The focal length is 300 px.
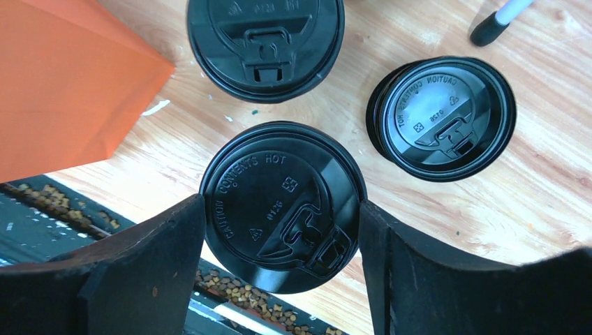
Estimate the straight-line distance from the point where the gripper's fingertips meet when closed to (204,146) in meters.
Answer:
0.163

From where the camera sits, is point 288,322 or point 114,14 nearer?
point 114,14

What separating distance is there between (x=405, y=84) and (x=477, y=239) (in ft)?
0.624

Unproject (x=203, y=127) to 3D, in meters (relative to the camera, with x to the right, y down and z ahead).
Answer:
(-0.085, -0.037, 0.285)

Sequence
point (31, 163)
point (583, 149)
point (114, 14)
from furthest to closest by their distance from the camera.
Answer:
point (583, 149)
point (114, 14)
point (31, 163)

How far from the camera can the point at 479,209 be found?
0.979 ft

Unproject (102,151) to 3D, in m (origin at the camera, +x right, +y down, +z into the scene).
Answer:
(-0.171, -0.013, 0.267)

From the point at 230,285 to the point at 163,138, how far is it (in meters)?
0.171

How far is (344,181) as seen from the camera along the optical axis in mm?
141

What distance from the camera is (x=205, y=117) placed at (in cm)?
28.3

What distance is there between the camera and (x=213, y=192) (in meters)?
0.146

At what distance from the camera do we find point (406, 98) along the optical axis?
22.7 cm

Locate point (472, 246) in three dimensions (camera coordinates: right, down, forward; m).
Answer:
(0.184, 0.082, 0.304)

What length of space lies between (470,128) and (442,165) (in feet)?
0.112

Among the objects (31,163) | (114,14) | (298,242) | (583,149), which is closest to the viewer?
(298,242)

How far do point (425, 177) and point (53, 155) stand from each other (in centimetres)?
27.0

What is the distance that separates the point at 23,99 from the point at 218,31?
0.104 meters

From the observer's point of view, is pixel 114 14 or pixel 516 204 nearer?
pixel 114 14

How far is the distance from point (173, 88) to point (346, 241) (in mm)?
222

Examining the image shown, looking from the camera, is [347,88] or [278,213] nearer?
[278,213]

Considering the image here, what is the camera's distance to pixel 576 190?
11.65 inches

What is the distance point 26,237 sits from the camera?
30.0 cm

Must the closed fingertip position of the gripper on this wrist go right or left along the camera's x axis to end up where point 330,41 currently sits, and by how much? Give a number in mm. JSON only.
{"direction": "right", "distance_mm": 26}

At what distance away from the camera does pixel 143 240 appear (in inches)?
3.50

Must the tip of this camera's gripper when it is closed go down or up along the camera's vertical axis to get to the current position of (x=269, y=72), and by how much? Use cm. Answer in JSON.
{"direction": "up", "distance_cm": 6.8}

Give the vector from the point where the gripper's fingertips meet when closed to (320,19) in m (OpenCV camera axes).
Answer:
(0.021, -0.097, 0.011)

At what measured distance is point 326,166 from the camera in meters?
0.142
